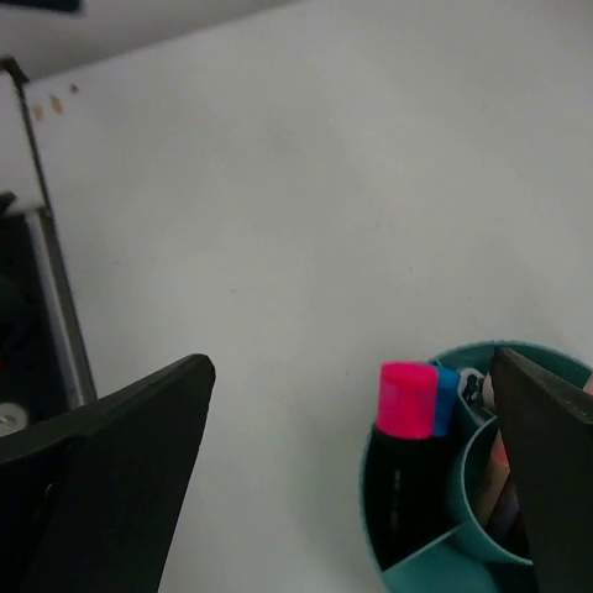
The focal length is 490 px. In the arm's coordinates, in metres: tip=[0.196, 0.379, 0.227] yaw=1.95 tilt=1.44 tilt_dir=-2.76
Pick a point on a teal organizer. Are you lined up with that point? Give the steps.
Teal organizer: pixel (460, 559)
Going straight down, the gripper lands at: (358, 451)
Offset right in the picture ≈ 0.053 m
Offset up in the picture ≈ -0.042 m
Picture right, in the arm's axes = (cos(yaw), sin(yaw)) = (cos(1.95), sin(1.95)) = (-0.370, 0.929)
Picture up, in the arm's axes = (-sin(yaw), cos(yaw)) = (-0.929, -0.370)
Move = offset right × picture right + offset up × picture up = 0.053 × (-0.370, 0.929) + (-0.042) × (-0.929, -0.370) = (0.019, 0.065) m
Target = tip + move = (0.196, 0.379) + (0.019, 0.065) = (0.215, 0.444) m
Distance to move = √(0.019² + 0.065²) = 0.068 m
Lined up (within 0.02 m)? 0.068 ≥ 0.02, so no
